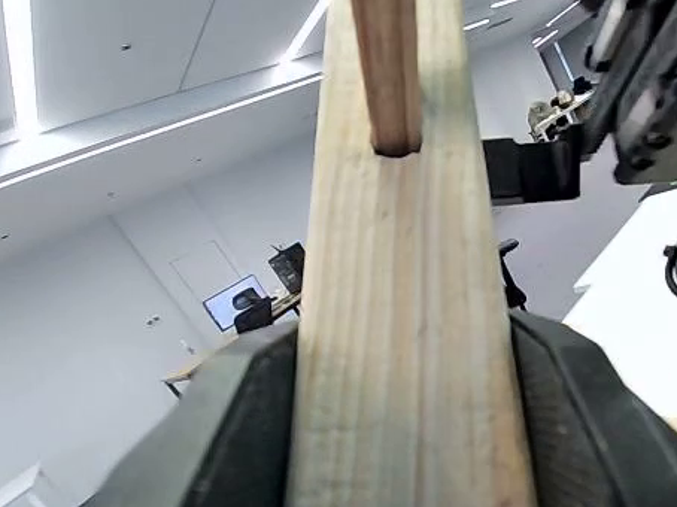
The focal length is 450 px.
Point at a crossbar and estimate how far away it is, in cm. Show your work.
Location: (382, 35)
Endpoints: (356, 43), (416, 41)
Apparent span = √((416 - 356)² + (43 - 41)²) = 60 px
True span ≈ 1.2 cm
Distance from the camera = focal length × true span / apparent span = 450 × 1.2 / 60 = 9.0 cm
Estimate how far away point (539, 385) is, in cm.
7.4
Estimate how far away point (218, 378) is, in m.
0.070
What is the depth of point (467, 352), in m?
0.081
